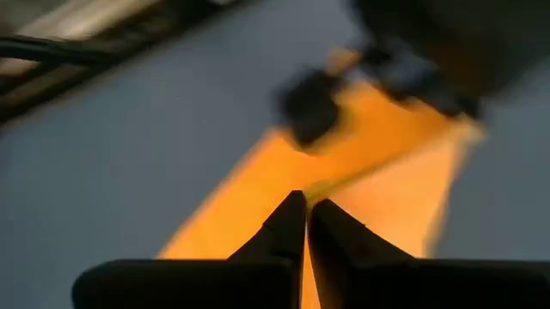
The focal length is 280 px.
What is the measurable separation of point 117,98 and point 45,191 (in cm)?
16.8

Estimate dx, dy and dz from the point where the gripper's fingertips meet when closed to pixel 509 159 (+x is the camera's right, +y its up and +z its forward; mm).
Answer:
(194, 16, 131)

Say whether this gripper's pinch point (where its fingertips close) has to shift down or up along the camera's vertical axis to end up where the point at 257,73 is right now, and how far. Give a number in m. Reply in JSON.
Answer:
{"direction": "up", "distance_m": 0.126}

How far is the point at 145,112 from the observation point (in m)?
0.40

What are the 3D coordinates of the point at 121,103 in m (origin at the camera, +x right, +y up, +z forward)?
(-0.235, 0.080, 0.420)

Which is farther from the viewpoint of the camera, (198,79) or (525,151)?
(198,79)

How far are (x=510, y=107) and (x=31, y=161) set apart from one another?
62.6 cm

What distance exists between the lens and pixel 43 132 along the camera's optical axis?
0.45 m

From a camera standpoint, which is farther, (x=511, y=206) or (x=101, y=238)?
(x=101, y=238)

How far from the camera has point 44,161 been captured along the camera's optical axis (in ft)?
1.38

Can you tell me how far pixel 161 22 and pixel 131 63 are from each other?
83 millimetres

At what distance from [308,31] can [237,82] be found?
0.372ft

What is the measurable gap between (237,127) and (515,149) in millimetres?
277

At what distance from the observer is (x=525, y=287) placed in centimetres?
3.4

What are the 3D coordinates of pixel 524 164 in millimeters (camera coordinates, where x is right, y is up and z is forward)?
(214, -7, 236)

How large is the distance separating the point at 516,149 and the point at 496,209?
2.27 inches

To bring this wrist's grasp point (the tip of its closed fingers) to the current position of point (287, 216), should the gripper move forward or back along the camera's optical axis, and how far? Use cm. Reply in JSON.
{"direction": "back", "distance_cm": 3.0}

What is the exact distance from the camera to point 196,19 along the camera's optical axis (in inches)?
16.67

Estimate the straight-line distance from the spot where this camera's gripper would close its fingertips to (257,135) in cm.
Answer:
22.6

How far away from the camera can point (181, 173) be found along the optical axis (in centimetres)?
33.9

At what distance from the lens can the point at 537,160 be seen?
0.23 metres

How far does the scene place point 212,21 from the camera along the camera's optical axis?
0.42 metres

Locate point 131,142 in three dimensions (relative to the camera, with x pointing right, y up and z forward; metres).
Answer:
(-0.201, 0.020, 0.385)

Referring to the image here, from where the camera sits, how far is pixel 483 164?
0.800 ft

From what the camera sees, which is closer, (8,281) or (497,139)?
(497,139)
